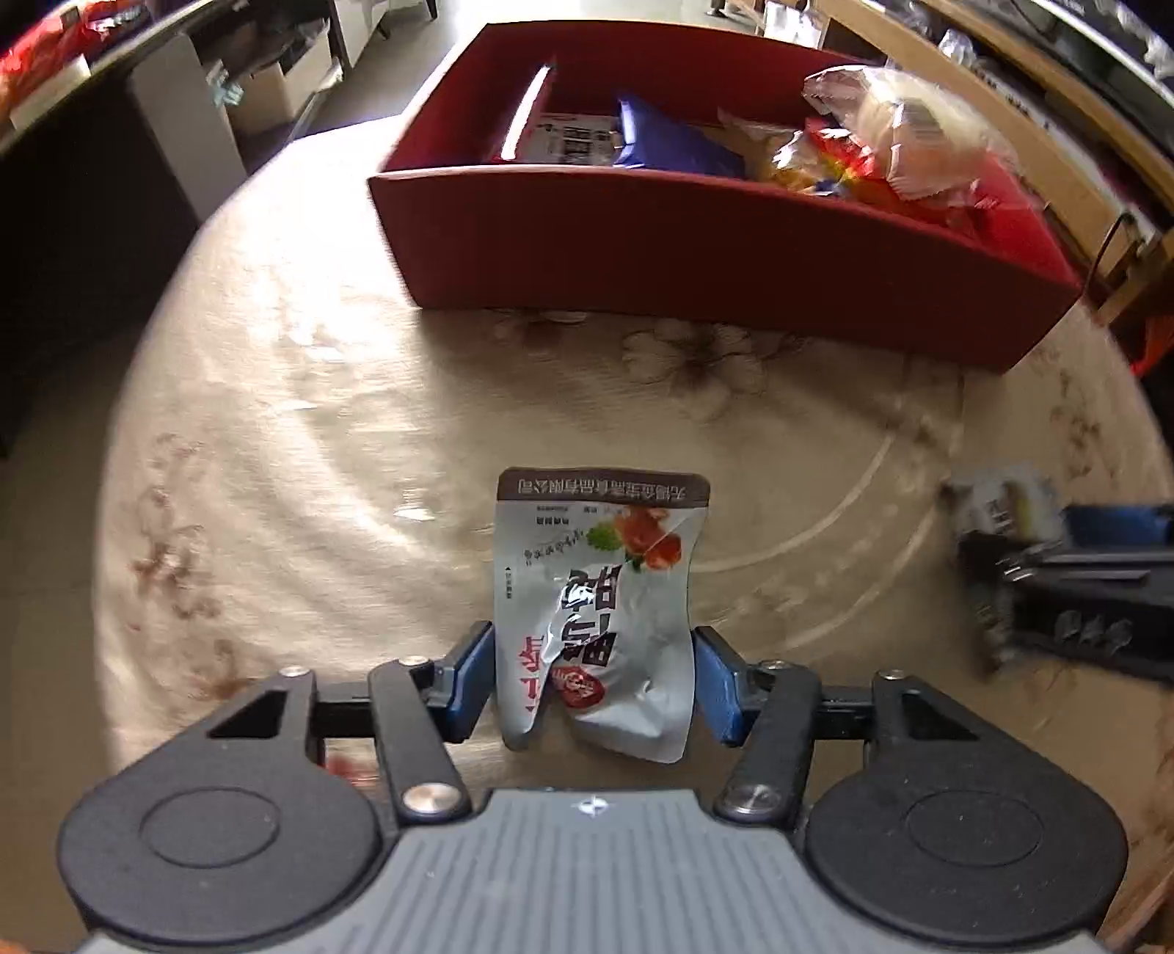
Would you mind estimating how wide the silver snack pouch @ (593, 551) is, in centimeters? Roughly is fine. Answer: around 5 centimeters
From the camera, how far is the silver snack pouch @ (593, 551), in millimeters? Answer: around 148 millimeters
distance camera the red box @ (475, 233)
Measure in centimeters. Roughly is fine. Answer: around 17 centimeters
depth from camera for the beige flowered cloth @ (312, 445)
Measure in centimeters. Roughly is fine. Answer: around 19 centimeters
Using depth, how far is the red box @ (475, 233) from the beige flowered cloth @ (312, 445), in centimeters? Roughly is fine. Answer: around 10 centimeters
